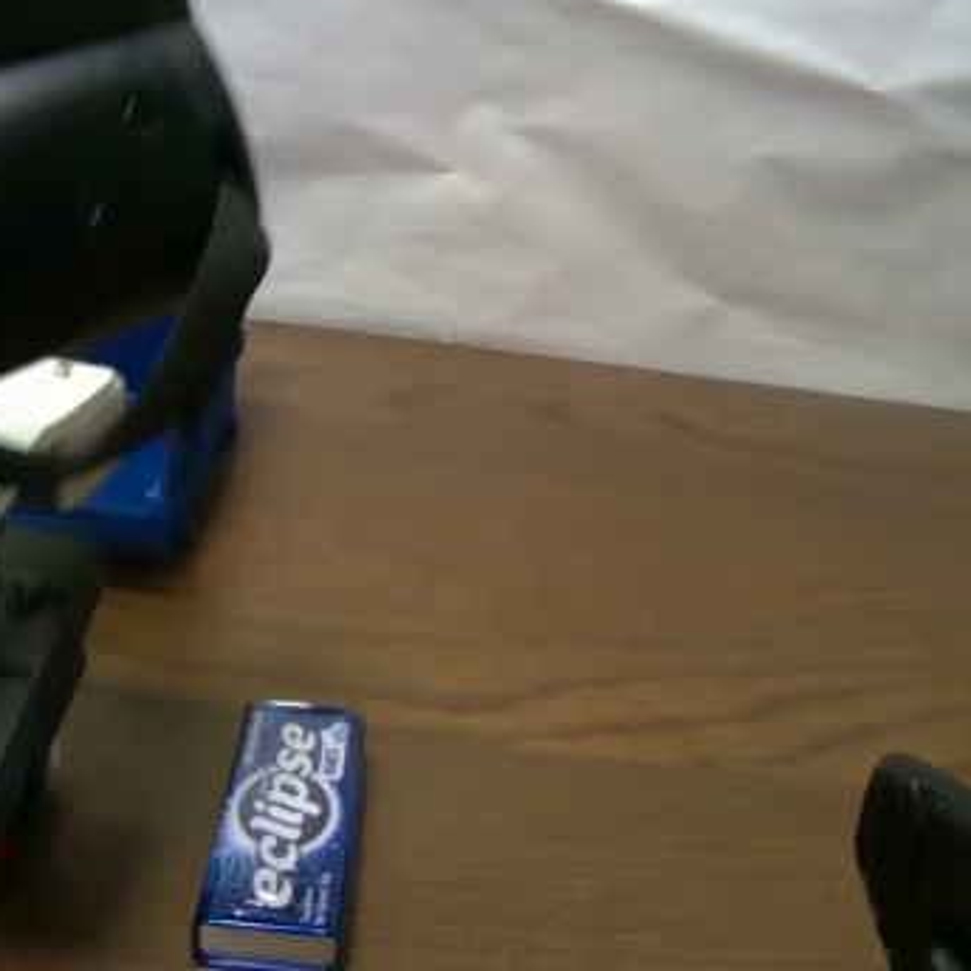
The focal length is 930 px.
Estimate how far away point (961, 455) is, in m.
0.58
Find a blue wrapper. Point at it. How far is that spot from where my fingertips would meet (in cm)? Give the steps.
Where the fingertips would meet: pixel (431, 755), depth ≈ 9.9 cm
Blue wrapper: pixel (286, 839), depth ≈ 25.0 cm
Ahead = object depth − fingertip depth = 25.0 − 9.9 = 15.1 cm
Right of the fingertips ≈ -3.9 cm
Down from the fingertips ≈ 6.9 cm
Total distance = √(ahead² + right² + down²) = √(15.1² + (-3.9)² + 6.9²) = 17.1 cm
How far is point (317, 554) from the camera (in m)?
0.41
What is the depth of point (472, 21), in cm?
50.5
